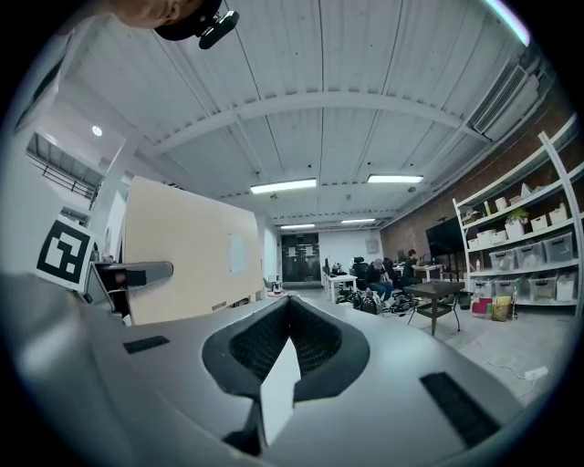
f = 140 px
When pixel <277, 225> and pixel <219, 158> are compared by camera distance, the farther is pixel <277, 225>.
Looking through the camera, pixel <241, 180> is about 2.66 m away.
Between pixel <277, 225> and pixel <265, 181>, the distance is 2.34 m.
